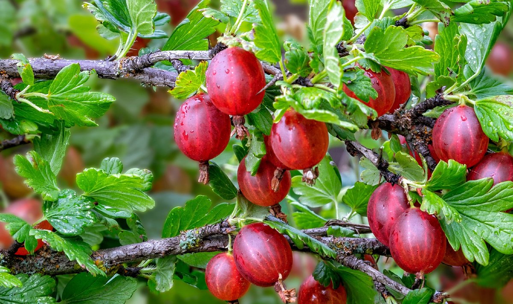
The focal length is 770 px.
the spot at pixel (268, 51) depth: 22 centimeters
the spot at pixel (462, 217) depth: 25 centimeters
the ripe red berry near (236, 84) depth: 23 centimeters
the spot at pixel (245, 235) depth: 26 centimeters
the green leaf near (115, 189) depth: 26 centimeters
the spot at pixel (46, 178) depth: 27 centimeters
